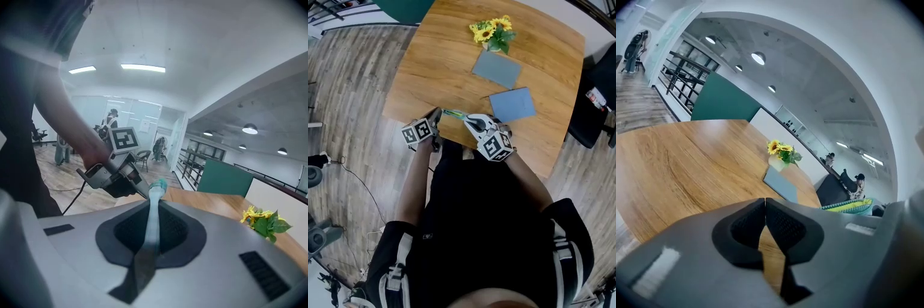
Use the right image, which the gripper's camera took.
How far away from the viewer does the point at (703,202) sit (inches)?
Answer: 6.3 in
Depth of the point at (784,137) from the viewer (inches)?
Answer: 36.7 in
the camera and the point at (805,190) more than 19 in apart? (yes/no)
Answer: Yes
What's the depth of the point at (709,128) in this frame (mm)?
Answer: 370 mm
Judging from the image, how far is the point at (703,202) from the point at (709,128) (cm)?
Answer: 33.7 cm
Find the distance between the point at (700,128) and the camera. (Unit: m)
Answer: 0.323 m
